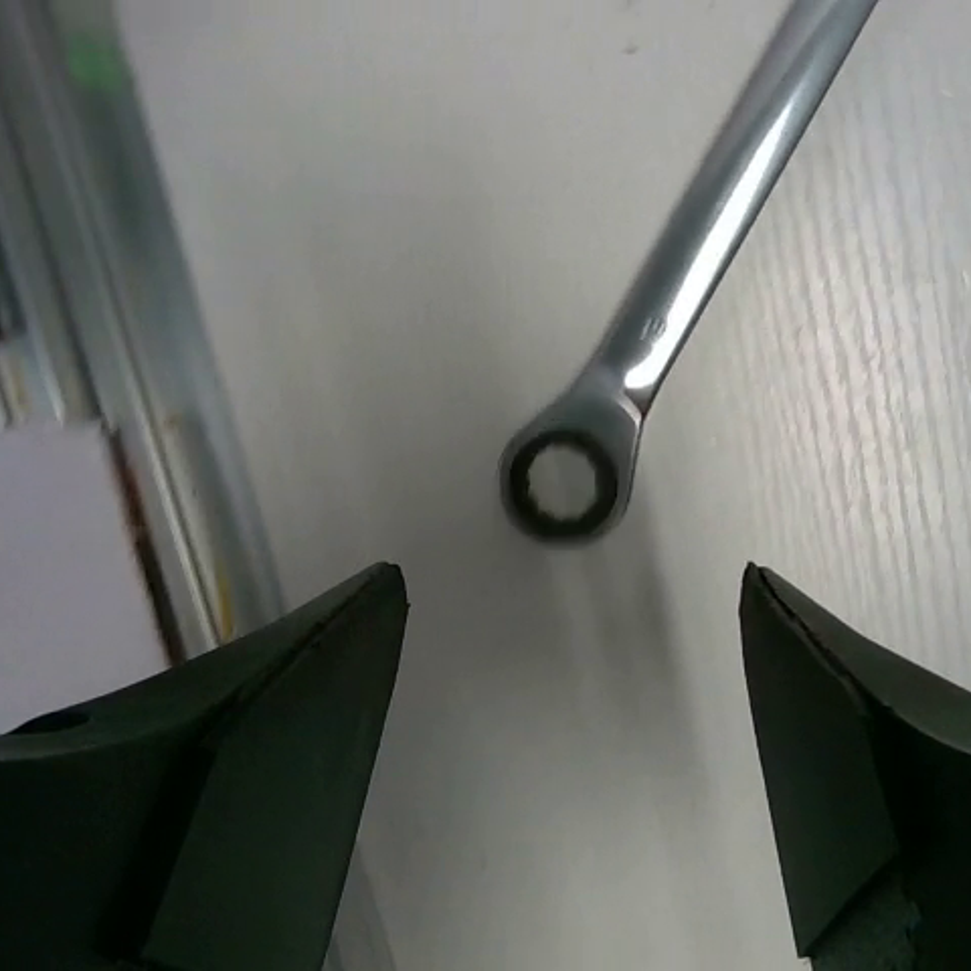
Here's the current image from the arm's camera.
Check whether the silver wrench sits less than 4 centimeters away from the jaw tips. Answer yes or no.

No.

